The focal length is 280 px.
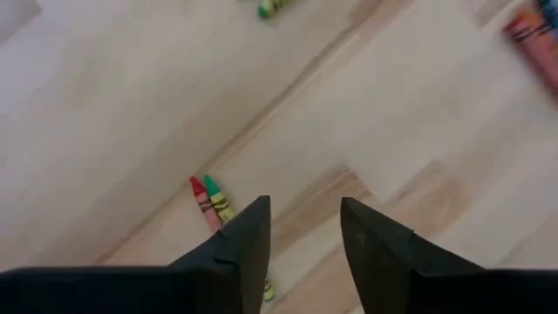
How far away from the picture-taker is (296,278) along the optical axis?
19.2 cm

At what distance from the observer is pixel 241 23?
0.181 meters

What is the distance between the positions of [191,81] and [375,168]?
0.134 metres

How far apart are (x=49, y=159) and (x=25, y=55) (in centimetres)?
6.7

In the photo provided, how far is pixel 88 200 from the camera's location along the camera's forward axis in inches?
7.24

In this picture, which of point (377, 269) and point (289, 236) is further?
point (289, 236)

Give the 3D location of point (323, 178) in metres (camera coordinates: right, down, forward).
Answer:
(0.028, 0.013, 0.188)

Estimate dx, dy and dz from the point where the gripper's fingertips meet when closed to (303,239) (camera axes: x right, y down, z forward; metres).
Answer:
(0.005, 0.035, 0.081)

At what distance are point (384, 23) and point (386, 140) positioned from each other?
0.077m

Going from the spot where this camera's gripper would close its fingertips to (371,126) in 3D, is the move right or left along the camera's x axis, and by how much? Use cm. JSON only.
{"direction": "right", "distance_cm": 5.0}

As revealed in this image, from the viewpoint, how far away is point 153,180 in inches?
7.27

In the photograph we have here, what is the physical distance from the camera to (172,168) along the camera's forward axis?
7.27 inches

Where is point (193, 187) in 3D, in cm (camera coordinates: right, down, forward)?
(-5.7, 1.8, 18.1)

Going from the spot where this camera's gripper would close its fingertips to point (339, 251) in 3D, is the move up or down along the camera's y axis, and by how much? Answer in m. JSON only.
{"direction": "down", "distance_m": 0.044}

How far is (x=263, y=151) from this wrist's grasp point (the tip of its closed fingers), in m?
0.083

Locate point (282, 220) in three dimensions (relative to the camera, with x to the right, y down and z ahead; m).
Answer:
(0.001, 0.041, 0.189)

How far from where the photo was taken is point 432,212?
19.2 centimetres

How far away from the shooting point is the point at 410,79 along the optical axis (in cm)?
18.7

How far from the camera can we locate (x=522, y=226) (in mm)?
195

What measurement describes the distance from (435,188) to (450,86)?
0.069m

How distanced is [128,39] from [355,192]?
0.583 ft

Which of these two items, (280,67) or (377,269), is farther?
(280,67)

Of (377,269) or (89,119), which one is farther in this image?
(89,119)

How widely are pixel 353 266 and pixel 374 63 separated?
0.461 feet

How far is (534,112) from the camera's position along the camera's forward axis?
191mm
